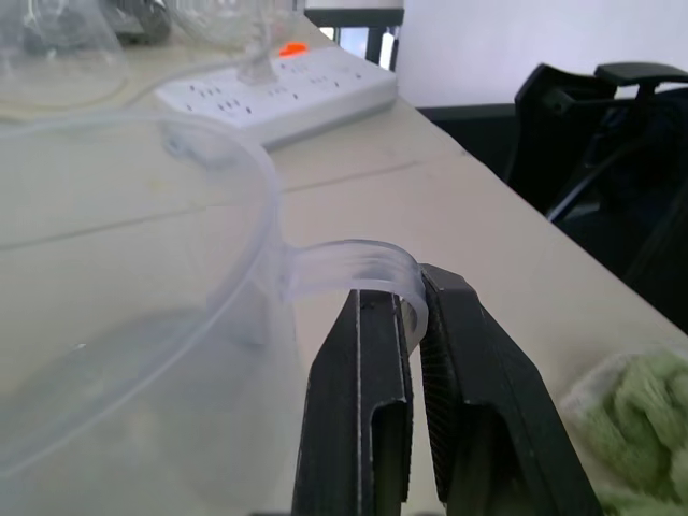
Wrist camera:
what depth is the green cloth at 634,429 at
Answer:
154mm
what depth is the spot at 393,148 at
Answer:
324mm
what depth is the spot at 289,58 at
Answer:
361mm
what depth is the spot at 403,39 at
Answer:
811mm
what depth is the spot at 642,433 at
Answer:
152mm
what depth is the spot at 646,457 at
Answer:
148mm
